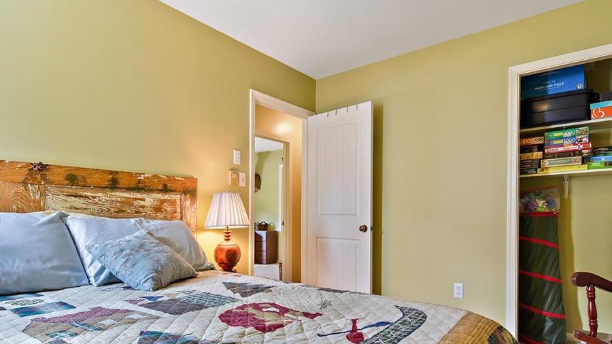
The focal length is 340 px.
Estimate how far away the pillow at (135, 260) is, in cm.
171.6
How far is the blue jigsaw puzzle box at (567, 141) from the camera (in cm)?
277.0
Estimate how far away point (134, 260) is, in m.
1.648
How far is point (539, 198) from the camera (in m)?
2.773
